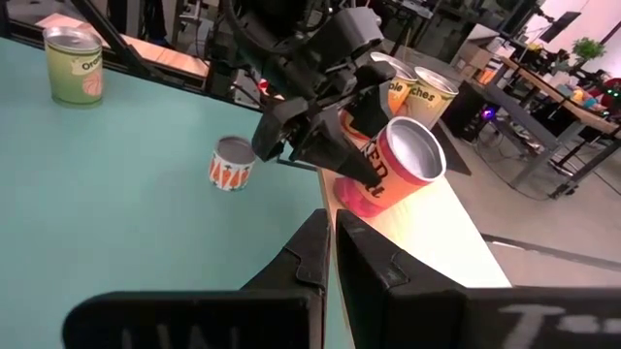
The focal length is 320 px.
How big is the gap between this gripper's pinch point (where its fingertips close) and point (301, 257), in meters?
0.040

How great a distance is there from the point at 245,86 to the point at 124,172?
12.91 inches

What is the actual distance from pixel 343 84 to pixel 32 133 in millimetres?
421

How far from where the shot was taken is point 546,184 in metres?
3.165

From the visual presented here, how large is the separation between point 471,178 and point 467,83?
1.171m

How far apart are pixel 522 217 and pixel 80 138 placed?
2.937 meters

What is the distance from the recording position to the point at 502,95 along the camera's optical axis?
317.5 centimetres

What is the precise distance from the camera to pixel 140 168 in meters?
0.441

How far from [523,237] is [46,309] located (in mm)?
2725

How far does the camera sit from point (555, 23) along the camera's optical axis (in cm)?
326.2

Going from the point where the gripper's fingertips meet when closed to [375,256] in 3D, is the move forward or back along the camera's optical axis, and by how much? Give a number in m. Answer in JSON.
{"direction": "back", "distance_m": 0.038}

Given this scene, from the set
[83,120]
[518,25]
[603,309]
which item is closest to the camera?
[603,309]

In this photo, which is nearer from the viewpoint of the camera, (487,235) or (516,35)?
(487,235)

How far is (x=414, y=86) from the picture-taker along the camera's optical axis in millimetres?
417

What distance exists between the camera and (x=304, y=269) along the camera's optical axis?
0.066 meters

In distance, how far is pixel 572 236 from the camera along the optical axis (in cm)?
258.1

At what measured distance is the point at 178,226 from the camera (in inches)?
15.60

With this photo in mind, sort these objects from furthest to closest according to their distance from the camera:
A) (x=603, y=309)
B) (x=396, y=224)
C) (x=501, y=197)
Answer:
(x=501, y=197) > (x=396, y=224) > (x=603, y=309)

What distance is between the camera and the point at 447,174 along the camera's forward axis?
259.8 cm

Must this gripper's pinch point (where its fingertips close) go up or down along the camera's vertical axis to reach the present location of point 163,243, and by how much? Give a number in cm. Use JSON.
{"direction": "down", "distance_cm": 6.7}

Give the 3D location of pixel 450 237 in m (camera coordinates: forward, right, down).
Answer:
(0.344, 0.155, 0.072)

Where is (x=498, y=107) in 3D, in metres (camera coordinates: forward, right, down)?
(3.110, 1.877, -0.641)

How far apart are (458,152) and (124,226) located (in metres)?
3.136

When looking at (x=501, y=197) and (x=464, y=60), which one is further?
(x=464, y=60)

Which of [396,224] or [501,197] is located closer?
[396,224]

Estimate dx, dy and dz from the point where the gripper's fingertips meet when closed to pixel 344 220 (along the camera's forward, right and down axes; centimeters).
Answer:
(-1.4, 0.0, -0.4)

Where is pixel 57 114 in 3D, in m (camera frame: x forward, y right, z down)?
(0.457, -0.370, -0.083)
